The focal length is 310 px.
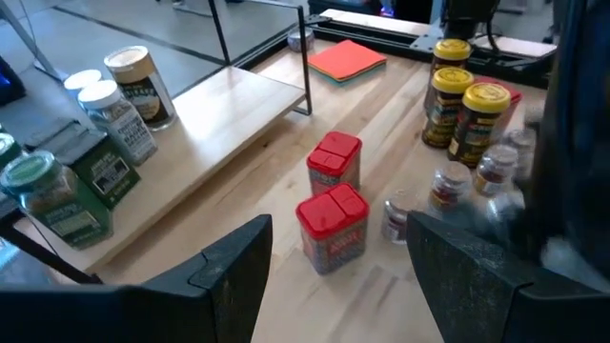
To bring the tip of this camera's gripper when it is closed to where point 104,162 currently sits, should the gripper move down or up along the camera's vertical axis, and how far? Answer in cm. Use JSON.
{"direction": "up", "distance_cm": 3.2}

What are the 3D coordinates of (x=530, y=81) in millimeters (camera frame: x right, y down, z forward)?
(394, -163, 538)

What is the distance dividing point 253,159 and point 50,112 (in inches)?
103.53

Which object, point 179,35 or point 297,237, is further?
point 179,35

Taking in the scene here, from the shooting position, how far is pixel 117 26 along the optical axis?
11.396 ft

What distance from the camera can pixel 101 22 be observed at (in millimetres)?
3608

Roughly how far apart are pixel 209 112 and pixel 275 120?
116mm

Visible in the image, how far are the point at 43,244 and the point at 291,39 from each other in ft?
1.970

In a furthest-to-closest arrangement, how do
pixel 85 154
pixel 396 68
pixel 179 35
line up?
pixel 179 35, pixel 396 68, pixel 85 154

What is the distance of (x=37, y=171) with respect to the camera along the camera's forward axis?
0.275 meters

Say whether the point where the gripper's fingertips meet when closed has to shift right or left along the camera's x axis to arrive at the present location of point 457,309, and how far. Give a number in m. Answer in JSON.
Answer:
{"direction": "right", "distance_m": 0.027}

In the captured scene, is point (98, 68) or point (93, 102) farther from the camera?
point (98, 68)

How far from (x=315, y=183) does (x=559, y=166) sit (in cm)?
24.3

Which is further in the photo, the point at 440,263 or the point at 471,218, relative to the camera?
the point at 471,218

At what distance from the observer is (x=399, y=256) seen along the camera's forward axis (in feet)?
1.138

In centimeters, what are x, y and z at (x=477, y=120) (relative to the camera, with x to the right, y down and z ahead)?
(20.5, -6.4, 36.9)

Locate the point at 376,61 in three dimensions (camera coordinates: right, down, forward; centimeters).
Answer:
(13.9, -22.7, 62.1)

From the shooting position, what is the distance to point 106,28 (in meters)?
3.450

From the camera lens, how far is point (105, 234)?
0.340 m

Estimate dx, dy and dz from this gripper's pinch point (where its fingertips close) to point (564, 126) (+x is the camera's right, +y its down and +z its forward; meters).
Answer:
(0.120, -0.043, 0.044)

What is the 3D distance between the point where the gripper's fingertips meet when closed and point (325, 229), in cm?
18.0

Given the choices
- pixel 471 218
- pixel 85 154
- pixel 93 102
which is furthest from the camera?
pixel 93 102

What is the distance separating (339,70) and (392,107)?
0.472ft

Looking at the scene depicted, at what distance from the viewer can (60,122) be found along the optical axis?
0.372m

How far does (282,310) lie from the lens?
319 mm

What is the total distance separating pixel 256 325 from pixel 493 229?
9.40 inches

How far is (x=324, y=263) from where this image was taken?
1.054 feet
